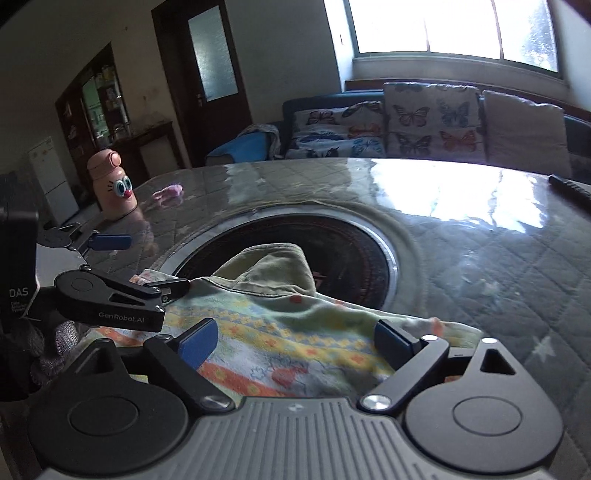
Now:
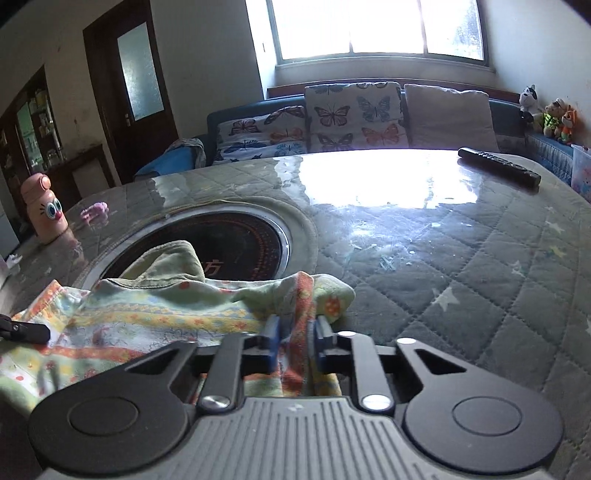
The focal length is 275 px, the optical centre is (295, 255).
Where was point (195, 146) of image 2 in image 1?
[270, 133]
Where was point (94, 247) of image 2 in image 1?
[169, 234]
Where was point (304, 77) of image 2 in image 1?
[381, 72]
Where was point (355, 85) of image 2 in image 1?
[435, 86]
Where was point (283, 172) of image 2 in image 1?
[377, 177]
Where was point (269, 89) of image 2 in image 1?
[346, 82]
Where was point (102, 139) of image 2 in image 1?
[172, 117]
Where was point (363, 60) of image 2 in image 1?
[440, 60]
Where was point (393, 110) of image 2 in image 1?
[471, 116]
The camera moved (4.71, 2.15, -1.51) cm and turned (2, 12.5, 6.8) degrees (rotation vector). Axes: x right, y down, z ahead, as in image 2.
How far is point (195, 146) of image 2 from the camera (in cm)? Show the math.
Match in image 1: (270, 133)
Lens distortion: too large to triangulate
Estimated depth ≈ 159.6 cm
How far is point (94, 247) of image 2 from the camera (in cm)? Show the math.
Match in image 1: (169, 234)
Lens distortion: too large to triangulate
Estimated depth ≈ 34.8 cm
